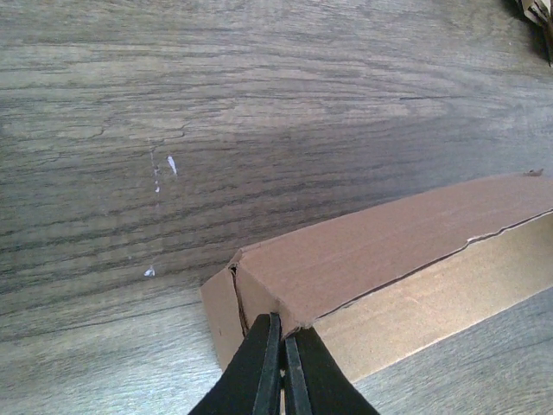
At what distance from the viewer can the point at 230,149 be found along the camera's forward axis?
0.711 feet

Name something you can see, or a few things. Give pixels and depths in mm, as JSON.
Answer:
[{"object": "box", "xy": [389, 251], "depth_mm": 105}]

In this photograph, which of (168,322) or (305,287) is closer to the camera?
(305,287)

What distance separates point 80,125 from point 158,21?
85 millimetres

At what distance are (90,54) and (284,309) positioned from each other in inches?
7.72

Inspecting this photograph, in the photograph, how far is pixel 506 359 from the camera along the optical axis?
0.885ft

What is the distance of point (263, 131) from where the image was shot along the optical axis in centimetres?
22.7

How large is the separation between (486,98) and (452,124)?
56 millimetres

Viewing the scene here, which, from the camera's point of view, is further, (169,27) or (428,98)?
(428,98)

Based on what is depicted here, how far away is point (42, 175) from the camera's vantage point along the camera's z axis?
0.583 ft

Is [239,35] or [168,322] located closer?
[168,322]

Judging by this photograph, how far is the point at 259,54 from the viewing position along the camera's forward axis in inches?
9.29

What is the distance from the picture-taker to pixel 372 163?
0.835ft

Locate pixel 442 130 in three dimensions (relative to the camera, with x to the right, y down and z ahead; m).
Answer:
(0.139, -0.068, 0.286)

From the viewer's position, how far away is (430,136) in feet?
0.918

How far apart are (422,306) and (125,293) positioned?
0.488ft

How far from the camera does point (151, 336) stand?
0.183 metres

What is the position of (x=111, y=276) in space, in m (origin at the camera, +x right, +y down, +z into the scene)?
(-0.091, 0.035, 0.181)
